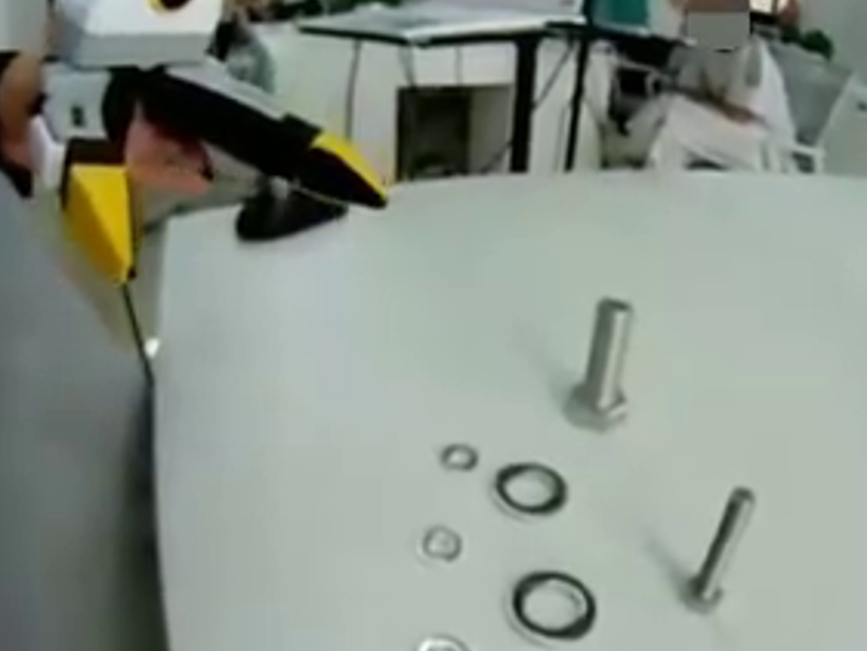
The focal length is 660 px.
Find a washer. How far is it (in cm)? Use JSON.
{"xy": [550, 587], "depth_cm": 25.4}
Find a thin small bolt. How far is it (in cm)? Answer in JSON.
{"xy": [708, 587], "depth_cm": 24.8}
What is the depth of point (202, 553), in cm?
25.0
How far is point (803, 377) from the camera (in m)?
0.400
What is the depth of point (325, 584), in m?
0.246
